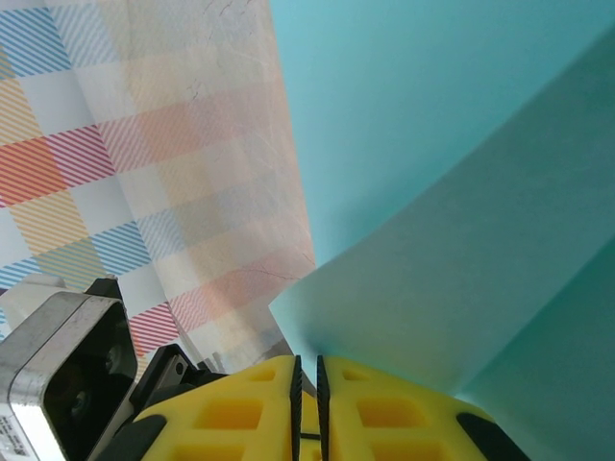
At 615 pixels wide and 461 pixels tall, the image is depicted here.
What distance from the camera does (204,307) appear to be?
1.159 feet

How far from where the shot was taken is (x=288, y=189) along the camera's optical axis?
11.9 cm

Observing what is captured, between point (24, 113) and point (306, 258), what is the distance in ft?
2.097

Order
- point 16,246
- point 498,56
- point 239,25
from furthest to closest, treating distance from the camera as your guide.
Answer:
point 16,246
point 239,25
point 498,56

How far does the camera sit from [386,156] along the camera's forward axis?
0.075m

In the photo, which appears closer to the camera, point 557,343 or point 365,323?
point 557,343

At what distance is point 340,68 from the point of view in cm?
7.8

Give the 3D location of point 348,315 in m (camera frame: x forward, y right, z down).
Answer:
(0.080, 0.010, 0.018)

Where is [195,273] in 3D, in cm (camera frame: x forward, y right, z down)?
(32.2, -9.2, 3.5)

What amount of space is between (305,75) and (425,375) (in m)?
0.071

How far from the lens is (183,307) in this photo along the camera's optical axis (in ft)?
1.674

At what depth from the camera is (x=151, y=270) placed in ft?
2.343

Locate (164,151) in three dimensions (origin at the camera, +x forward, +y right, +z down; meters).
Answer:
(0.245, -0.090, -0.053)

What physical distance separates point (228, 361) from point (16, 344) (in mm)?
262

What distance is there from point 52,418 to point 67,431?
0.037 feet

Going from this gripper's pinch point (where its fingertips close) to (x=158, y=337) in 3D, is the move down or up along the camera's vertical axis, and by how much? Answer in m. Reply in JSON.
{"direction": "down", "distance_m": 0.175}

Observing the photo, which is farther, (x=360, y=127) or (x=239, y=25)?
(x=239, y=25)

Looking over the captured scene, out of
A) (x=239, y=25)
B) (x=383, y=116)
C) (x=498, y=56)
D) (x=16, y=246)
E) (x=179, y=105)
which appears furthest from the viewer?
(x=16, y=246)

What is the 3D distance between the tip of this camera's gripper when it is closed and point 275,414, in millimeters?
32

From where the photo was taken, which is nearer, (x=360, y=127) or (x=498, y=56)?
(x=498, y=56)

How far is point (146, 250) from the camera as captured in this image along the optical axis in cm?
70.3

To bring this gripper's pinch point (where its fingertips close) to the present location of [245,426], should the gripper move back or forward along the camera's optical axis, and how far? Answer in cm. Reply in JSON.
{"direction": "back", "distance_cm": 2.4}

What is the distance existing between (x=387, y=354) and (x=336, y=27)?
6.6cm

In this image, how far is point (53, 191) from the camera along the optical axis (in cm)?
60.6

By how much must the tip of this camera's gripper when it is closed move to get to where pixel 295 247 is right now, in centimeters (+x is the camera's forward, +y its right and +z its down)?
(3.8, -0.4, -3.0)

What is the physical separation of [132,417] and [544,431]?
16.0 centimetres

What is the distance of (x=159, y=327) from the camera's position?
74.5cm
